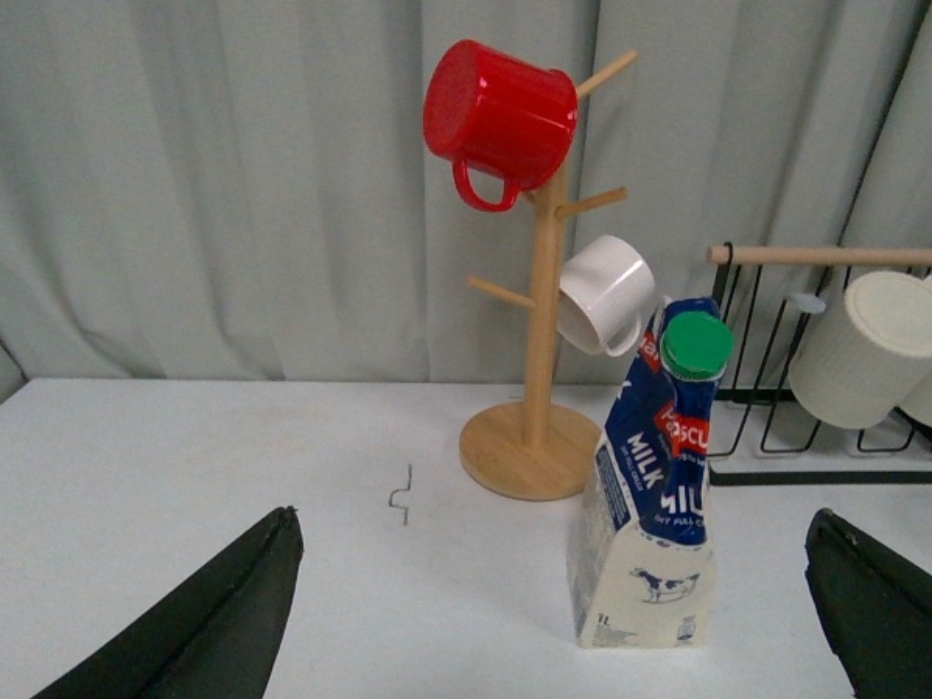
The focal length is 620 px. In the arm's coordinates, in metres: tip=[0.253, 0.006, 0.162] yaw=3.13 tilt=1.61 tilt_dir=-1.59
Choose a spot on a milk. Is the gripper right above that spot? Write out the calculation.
Milk: at (654, 508)
Where the gripper would land: below the image
Error right in the image ≈ 0.081 m
Error up in the image ≈ 0.163 m
Image right, in the arm's axes = (cos(yaw), sin(yaw)) = (cos(3.13), sin(3.13)) = (-1.000, 0.012)
Image up, in the arm's axes = (-sin(yaw), cos(yaw)) = (-0.012, -1.000)
Move = error right × image right + error up × image up = 0.081 × (-1.000, 0.012) + 0.163 × (-0.012, -1.000) = (-0.083, -0.162) m
Goal = tip + move = (0.253, 0.006) + (-0.083, -0.162) = (0.170, -0.156) m
Length of the move = √((-0.083)² + (-0.162)²) = 0.182 m
Lined up (within 0.02 m)? 0.182 ≥ 0.02, so no
